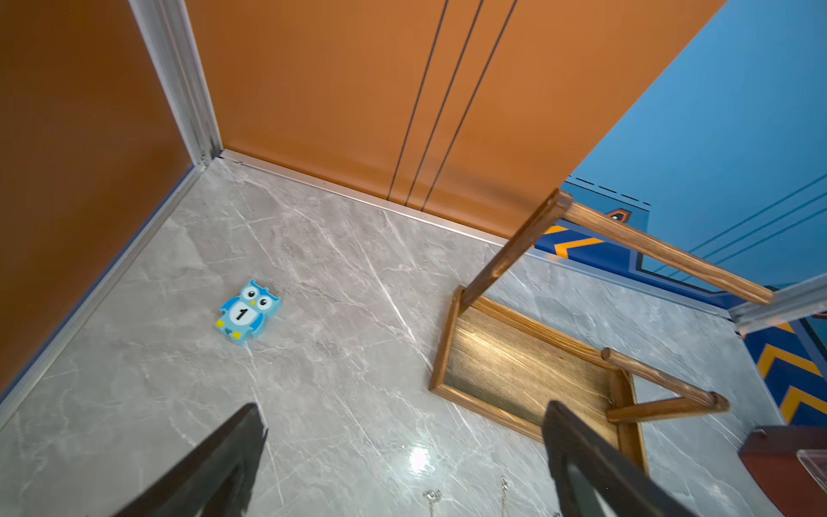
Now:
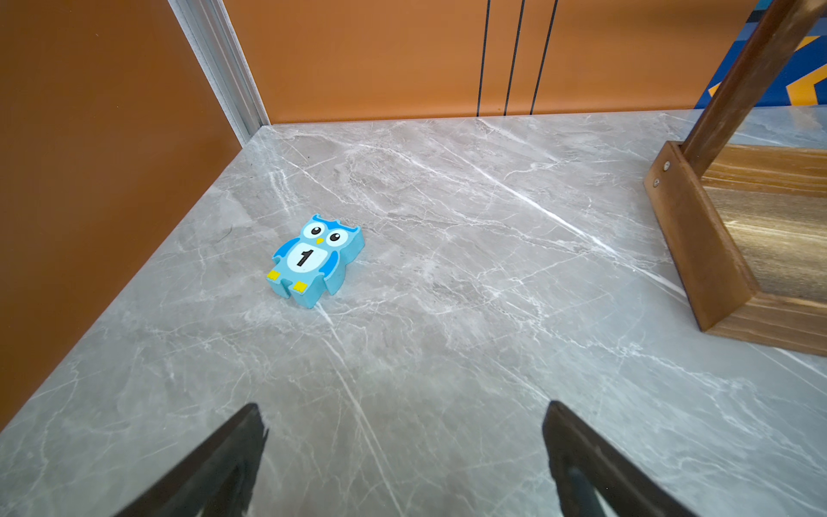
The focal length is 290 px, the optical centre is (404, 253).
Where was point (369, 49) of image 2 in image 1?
[317, 137]
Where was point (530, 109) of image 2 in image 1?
[422, 206]
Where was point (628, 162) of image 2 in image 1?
[450, 279]
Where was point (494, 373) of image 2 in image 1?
[331, 398]
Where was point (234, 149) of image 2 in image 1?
[186, 164]
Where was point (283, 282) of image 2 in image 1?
[226, 330]
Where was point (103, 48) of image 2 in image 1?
[99, 115]
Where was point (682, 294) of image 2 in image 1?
[431, 369]
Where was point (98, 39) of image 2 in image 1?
[97, 109]
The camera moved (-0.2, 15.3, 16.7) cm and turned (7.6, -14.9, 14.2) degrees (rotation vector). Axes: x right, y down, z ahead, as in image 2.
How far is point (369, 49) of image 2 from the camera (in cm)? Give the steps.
Match in image 1: (317, 137)
Lens distortion: small, but non-square pixels can throw off triangulation
Estimated depth ≈ 37.2 cm
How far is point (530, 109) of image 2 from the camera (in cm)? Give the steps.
Match in image 1: (422, 206)
Lens distortion: small, but non-square pixels can throw off triangulation
Estimated depth ≈ 40.1 cm
